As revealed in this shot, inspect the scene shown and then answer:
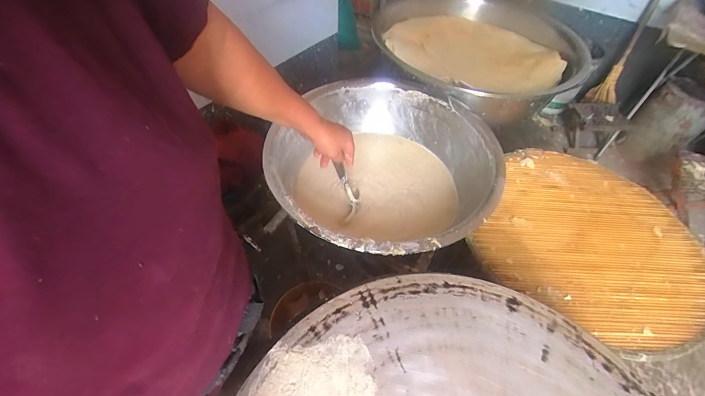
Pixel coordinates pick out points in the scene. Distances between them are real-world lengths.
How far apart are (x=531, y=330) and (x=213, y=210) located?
1.568 ft

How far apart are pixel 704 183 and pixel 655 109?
508 millimetres

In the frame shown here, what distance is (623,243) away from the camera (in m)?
0.81

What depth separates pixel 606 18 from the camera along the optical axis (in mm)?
1624

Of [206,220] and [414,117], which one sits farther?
[414,117]

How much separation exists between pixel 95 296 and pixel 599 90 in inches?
90.49

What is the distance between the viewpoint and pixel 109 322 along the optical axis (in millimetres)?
187

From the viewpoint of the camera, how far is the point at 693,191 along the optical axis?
127.5cm

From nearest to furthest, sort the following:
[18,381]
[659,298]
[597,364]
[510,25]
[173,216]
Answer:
1. [18,381]
2. [173,216]
3. [597,364]
4. [659,298]
5. [510,25]

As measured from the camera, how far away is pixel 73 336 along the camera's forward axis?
0.545 ft

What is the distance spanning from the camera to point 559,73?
1.00 meters

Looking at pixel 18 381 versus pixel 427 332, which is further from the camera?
pixel 427 332

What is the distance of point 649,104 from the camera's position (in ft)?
5.18

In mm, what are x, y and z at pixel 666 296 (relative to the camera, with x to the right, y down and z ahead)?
(706, 222, 728)

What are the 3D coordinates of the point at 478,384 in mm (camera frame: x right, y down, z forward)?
(168, 247, 429)

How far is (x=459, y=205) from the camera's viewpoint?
86.4 centimetres

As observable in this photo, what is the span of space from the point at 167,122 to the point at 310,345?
1.175ft

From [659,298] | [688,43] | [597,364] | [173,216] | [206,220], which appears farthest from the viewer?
[688,43]

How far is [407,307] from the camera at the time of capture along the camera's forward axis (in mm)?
495

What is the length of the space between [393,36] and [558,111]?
1.22 meters

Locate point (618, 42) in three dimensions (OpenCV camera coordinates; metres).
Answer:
(1.413, -0.829, 1.718)

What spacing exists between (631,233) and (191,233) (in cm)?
102.5

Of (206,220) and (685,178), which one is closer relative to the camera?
(206,220)
